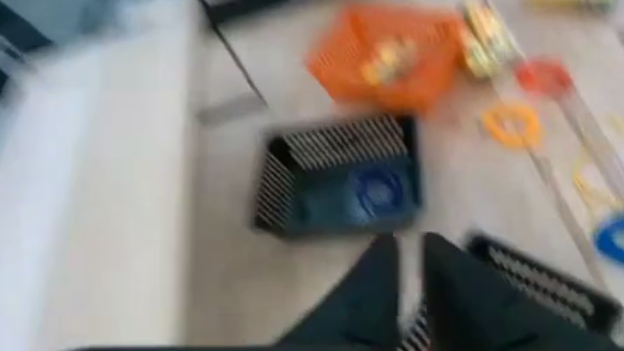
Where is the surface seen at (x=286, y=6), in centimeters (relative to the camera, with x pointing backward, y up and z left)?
(-69.7, 25.7, 3.7)

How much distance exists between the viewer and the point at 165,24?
47.9 centimetres

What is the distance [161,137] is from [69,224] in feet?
0.298

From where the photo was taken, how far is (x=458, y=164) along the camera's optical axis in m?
0.439

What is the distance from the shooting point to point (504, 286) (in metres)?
0.074

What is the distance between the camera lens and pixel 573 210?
372 millimetres

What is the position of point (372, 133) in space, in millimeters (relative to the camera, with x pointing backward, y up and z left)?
(-453, 42, -61)

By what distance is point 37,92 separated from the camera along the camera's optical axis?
0.483 meters

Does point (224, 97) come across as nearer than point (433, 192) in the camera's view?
No

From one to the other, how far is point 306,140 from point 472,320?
1.342 ft

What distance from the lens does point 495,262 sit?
1.104 feet

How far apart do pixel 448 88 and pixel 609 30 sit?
7.41 inches

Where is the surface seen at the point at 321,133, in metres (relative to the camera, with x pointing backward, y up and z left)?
(-0.461, 0.043, -0.011)

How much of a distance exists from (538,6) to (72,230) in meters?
0.538

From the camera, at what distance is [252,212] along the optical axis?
42.2cm

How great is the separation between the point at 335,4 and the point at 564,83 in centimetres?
34.7

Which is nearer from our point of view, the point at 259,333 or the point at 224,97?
the point at 259,333

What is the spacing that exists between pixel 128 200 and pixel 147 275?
70 mm

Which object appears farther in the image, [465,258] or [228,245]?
[228,245]

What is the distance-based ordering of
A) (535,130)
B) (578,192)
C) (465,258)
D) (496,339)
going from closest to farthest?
1. (496,339)
2. (465,258)
3. (578,192)
4. (535,130)

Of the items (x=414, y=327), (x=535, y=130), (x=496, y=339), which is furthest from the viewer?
(x=535, y=130)

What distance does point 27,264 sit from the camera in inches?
13.64

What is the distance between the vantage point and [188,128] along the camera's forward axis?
374 millimetres
